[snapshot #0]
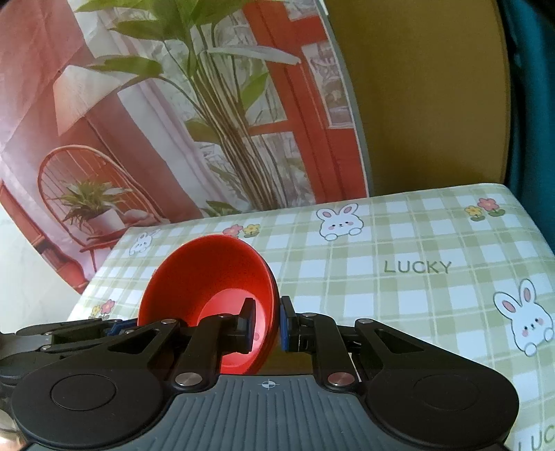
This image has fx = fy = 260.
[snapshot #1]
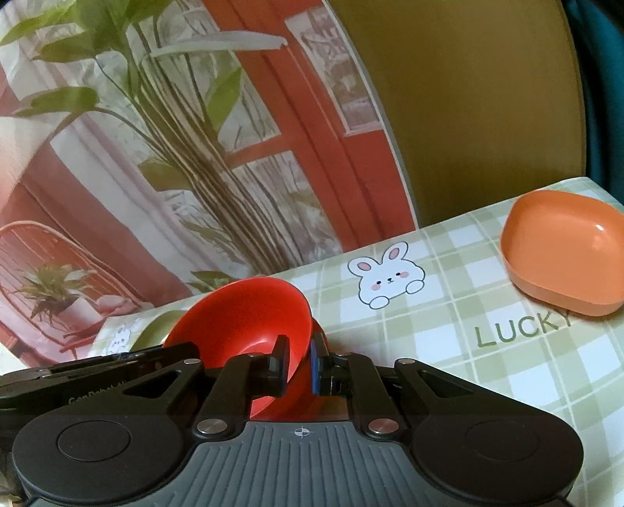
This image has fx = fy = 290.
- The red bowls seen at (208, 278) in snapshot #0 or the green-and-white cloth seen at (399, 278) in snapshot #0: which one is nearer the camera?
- The red bowls
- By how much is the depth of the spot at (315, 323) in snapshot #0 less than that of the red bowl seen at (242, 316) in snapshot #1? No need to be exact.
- 112 millimetres
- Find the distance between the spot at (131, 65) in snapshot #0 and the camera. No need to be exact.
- 337 millimetres
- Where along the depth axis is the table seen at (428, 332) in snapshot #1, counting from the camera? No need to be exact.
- 221 millimetres
